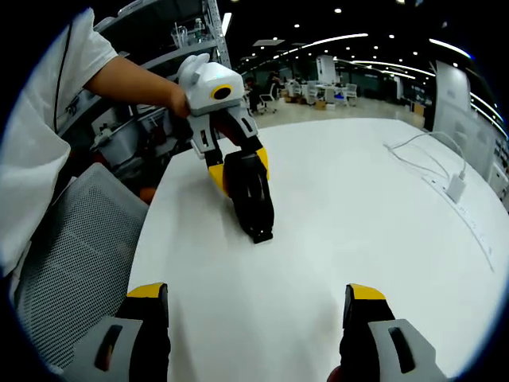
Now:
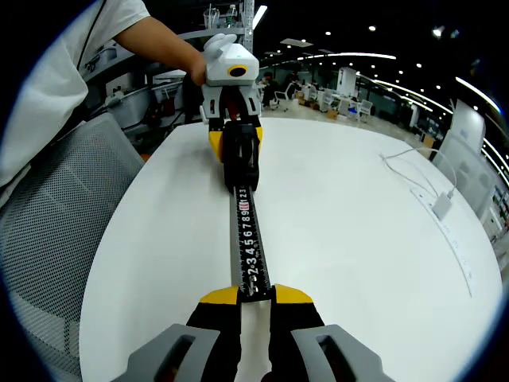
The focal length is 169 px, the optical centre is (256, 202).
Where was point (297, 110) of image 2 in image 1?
[285, 108]
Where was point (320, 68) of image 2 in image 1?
[298, 61]
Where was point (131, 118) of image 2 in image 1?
[124, 153]
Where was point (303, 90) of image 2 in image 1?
[286, 87]
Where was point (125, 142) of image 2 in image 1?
[122, 188]
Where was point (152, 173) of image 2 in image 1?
[158, 218]
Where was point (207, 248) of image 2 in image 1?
[239, 297]
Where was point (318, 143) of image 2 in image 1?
[321, 147]
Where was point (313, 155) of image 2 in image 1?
[320, 163]
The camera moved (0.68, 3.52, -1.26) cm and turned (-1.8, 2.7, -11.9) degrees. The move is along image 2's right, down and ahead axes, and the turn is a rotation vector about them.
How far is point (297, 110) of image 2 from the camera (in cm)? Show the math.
In image 1: (285, 108)
Lens distortion: too large to triangulate
Depth by eye ~ 331.3 cm
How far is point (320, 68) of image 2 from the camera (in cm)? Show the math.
In image 1: (298, 61)
Lens distortion: too large to triangulate
Depth by eye ~ 368.8 cm
